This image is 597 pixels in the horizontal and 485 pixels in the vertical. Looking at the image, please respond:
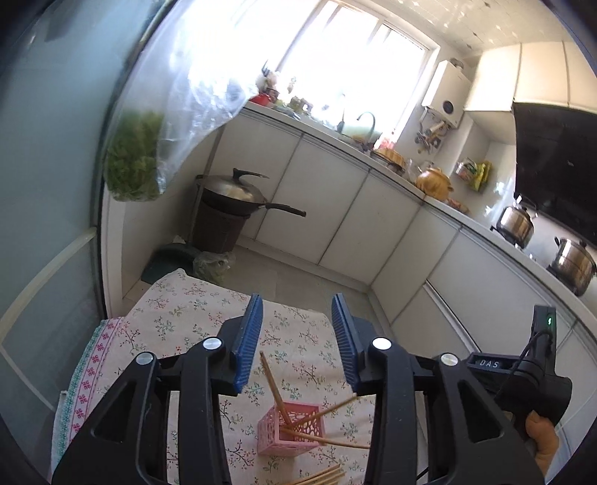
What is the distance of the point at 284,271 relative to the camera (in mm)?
1333

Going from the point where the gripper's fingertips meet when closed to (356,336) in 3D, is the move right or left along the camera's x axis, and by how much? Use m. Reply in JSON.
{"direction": "right", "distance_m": 0.024}

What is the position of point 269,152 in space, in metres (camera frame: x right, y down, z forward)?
(-0.143, -0.460, 1.084)

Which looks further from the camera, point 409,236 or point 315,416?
point 409,236

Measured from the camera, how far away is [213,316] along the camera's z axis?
0.47 metres

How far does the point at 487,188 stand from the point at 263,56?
1.75 m

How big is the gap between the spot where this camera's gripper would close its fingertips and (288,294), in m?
1.06

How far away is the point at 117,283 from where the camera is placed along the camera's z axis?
0.38 meters

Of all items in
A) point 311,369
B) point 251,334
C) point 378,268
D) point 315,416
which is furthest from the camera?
point 378,268

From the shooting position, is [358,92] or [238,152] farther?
[358,92]

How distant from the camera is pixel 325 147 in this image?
1089 millimetres

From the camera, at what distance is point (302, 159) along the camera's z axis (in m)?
1.11

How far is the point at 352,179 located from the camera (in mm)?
1164

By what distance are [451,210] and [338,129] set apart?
100.2 cm

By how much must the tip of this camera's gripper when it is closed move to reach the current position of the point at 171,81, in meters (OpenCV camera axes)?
(-0.126, -0.196, 0.029)

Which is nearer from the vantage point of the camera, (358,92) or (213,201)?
(213,201)

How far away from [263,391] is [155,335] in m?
0.23

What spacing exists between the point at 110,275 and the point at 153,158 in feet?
1.02

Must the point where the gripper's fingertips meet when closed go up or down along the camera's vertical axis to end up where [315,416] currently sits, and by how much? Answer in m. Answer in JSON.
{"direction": "down", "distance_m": 0.227}

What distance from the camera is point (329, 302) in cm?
125.7

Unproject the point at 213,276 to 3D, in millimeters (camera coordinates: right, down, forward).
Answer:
(-329, 127, 840)

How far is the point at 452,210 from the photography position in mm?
942

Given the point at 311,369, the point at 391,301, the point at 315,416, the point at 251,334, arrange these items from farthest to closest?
the point at 391,301 > the point at 311,369 > the point at 315,416 > the point at 251,334

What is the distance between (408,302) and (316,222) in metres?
0.66

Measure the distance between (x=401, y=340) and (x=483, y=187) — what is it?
130.0 cm

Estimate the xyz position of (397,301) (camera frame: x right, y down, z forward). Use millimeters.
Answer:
(542, 315, 1145)

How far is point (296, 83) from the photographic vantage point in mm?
1451
